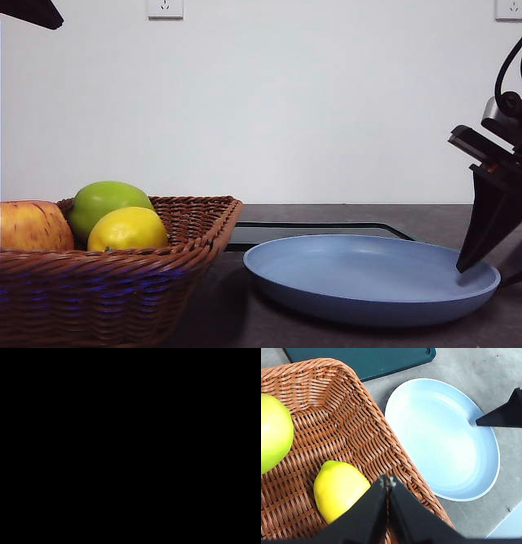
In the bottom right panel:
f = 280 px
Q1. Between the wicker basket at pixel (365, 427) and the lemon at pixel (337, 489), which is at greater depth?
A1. wicker basket

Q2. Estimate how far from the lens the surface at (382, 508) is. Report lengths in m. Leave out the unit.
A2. 0.107

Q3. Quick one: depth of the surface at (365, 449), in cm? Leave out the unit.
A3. 35.4

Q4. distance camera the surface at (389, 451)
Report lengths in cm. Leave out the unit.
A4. 33.6

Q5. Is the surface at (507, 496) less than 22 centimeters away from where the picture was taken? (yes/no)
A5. No

